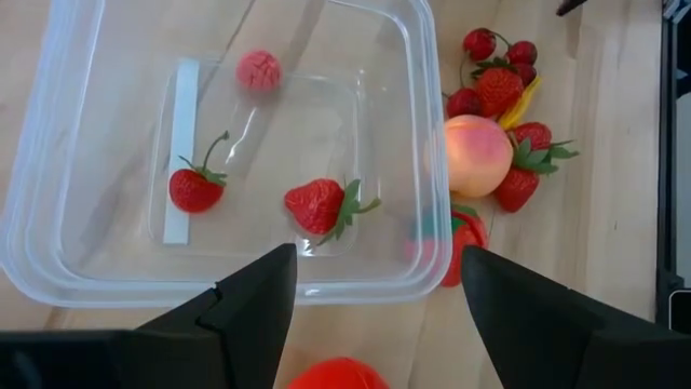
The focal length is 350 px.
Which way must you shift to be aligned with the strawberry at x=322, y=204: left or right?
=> left
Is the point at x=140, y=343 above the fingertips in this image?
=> no
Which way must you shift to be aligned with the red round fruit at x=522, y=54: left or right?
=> right
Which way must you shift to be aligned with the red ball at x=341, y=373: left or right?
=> left
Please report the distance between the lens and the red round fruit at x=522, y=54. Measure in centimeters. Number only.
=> 27.4
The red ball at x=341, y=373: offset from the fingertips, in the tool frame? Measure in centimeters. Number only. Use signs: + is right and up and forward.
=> -1.3, -7.7, 2.8
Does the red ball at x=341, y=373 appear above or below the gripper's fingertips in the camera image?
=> below
